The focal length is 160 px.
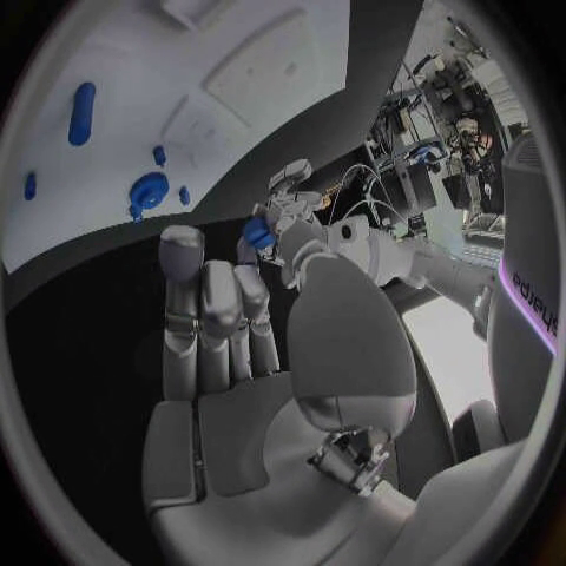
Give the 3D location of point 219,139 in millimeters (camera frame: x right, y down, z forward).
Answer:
(-85, -165, 183)

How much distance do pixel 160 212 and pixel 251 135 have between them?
0.695 feet

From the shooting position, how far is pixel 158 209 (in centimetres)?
23.7

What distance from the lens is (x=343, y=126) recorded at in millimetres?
308

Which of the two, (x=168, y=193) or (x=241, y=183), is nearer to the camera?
(x=168, y=193)

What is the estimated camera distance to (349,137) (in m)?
0.38

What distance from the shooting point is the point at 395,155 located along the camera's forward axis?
78.2 cm

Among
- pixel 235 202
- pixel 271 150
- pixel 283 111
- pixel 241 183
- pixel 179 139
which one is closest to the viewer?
pixel 179 139

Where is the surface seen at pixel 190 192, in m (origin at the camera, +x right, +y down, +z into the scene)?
(-0.176, -0.144, 0.267)

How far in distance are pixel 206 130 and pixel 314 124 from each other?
22.7 cm

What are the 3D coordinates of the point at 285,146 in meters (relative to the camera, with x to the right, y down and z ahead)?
(0.016, -0.248, 0.310)

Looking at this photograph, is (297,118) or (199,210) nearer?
(297,118)

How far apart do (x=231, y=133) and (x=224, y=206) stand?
30.3 cm

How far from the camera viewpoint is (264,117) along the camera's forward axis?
0.612ft

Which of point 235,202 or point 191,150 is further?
point 235,202

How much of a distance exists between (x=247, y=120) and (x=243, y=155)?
87mm

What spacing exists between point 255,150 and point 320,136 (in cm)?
17.7

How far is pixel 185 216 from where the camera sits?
35.7cm

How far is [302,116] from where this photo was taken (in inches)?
8.73

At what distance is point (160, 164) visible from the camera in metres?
0.14

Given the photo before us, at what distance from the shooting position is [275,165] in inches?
15.14

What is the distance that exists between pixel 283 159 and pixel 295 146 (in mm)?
49

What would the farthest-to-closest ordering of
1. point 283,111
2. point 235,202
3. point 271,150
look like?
1. point 235,202
2. point 271,150
3. point 283,111
